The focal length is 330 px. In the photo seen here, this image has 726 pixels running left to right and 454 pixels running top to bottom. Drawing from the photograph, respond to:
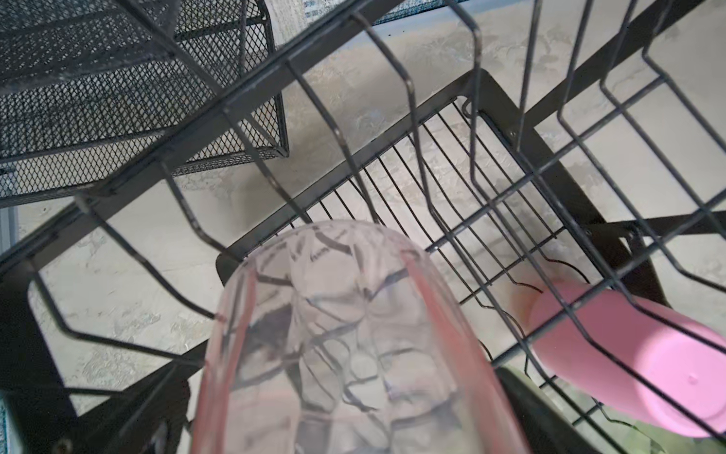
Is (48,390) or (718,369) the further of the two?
(718,369)

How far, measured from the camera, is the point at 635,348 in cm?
21.1

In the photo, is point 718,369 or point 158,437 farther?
point 718,369

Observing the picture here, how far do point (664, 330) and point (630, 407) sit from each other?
47mm

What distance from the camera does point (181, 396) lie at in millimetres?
92

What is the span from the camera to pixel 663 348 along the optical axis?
207mm

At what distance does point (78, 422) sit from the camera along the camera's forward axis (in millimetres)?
104

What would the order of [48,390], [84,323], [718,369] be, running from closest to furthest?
[48,390] → [718,369] → [84,323]

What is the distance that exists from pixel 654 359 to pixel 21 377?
0.290m

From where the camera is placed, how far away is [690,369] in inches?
8.15

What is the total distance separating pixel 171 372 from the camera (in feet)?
0.288

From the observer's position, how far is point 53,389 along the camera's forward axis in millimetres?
100

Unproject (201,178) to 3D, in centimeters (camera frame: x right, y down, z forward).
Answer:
(-18.0, -5.1, 34.5)

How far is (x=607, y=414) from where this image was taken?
0.314m

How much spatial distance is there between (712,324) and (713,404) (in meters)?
0.177

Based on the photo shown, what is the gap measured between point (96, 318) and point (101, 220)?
325 millimetres

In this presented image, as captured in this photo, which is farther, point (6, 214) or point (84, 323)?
point (6, 214)

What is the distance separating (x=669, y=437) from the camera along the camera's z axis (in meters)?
0.309

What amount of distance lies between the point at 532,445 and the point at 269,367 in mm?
61

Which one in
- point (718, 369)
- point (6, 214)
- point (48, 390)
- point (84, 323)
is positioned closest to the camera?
point (48, 390)

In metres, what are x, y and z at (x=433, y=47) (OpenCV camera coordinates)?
(0.075, -0.184, 0.349)

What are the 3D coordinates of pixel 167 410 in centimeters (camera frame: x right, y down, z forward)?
(-5.1, 4.5, 8.5)

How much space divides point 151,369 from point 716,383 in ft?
1.441
